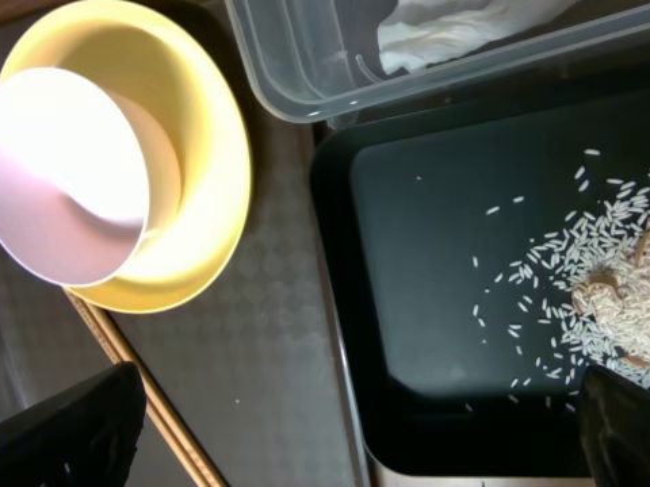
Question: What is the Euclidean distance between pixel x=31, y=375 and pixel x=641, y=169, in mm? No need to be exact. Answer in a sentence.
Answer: The distance from pixel x=31, y=375 to pixel x=641, y=169 is 439 mm.

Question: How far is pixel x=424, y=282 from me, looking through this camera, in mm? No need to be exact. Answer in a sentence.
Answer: In this image, the depth of pixel x=424, y=282 is roughly 249 mm.

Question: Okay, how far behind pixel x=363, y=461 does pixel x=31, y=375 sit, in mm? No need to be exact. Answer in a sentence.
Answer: Pixel x=31, y=375 is farther from the camera than pixel x=363, y=461 by 78 mm.

